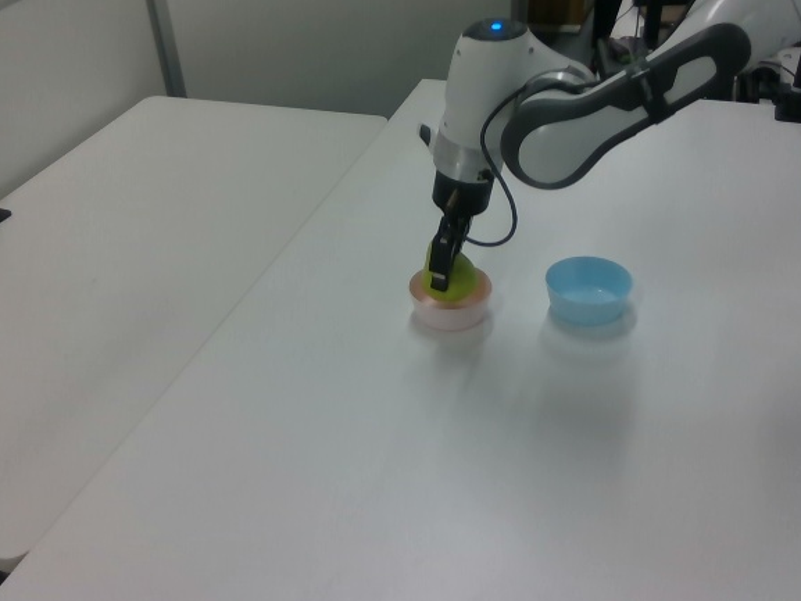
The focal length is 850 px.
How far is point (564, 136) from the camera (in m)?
0.866
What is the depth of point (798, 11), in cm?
80.5
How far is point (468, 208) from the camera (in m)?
1.051
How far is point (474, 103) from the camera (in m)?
0.953
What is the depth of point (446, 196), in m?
1.048
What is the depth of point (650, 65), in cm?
83.0
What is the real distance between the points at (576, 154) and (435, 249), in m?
0.244
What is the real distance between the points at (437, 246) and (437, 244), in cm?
0.2
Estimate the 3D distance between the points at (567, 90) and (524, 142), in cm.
7.7
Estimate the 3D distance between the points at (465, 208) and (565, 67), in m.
0.207
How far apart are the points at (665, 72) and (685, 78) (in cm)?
2.0
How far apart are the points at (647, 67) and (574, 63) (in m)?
0.137
